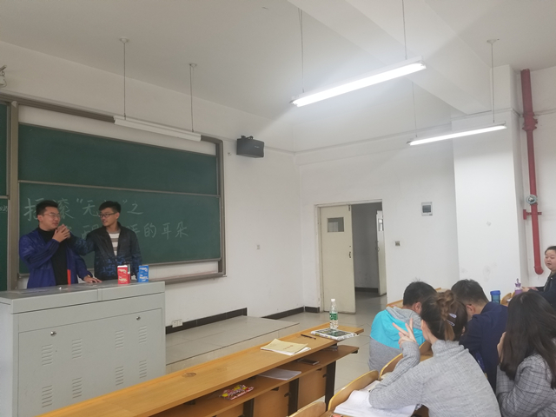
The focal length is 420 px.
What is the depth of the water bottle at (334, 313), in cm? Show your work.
Edge pixels: (333, 298), (334, 329)
Real size: about 23.2 cm
Size in the image = sqrt((334 - 333)^2 + (329 - 298)^2) = 31 px
Depth = focal length * real size / size in the image = 420 * 23.2 / 31 = 314.3 cm
